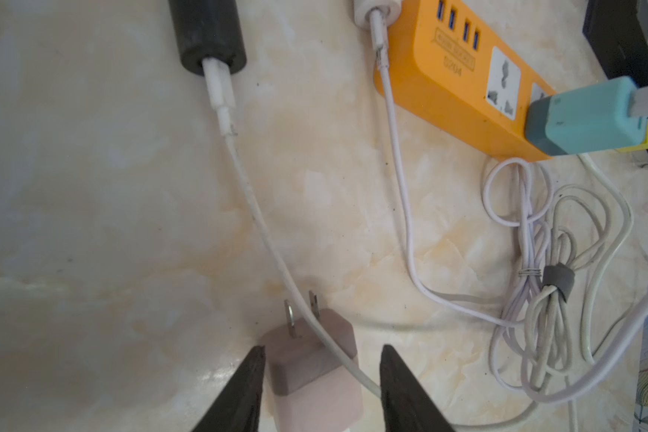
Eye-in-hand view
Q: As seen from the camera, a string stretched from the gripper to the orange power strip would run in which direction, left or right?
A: Right.
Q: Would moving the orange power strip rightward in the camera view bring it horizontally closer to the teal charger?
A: Yes.
